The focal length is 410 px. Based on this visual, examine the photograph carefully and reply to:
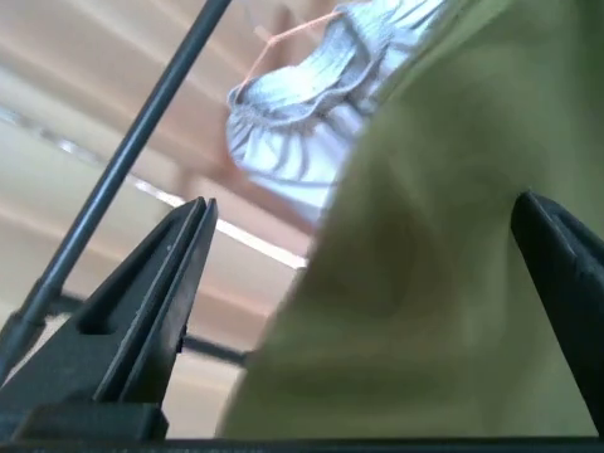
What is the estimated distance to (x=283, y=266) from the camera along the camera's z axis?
2.580 ft

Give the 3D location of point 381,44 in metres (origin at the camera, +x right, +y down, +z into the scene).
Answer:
(0.089, -0.203, 0.446)

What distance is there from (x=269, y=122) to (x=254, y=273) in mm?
298

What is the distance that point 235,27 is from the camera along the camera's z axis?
27.15 inches

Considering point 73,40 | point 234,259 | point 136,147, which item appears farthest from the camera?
point 234,259

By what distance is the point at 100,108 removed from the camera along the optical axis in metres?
0.63

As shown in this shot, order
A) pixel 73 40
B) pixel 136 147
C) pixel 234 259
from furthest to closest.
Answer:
pixel 234 259 > pixel 73 40 > pixel 136 147

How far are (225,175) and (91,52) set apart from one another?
0.886 feet

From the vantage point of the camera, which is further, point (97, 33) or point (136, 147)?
point (97, 33)

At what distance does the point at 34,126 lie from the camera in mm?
561

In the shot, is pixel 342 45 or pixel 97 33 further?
pixel 97 33

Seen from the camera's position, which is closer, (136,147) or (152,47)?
(136,147)

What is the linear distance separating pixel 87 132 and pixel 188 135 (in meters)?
0.17

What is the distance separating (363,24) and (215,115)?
34.3cm

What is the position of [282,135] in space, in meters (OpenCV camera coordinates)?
(-0.028, -0.140, 0.628)

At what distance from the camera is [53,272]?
45.7 centimetres

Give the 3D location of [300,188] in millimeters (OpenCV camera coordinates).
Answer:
(-2, -68, 717)

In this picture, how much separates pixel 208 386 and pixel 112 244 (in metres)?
0.34

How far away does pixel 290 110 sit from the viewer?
57.4cm

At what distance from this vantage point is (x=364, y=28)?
447mm

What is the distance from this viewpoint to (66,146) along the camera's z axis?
583 mm

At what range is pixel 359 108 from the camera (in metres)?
0.54

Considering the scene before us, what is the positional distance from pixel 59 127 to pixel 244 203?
0.28 meters
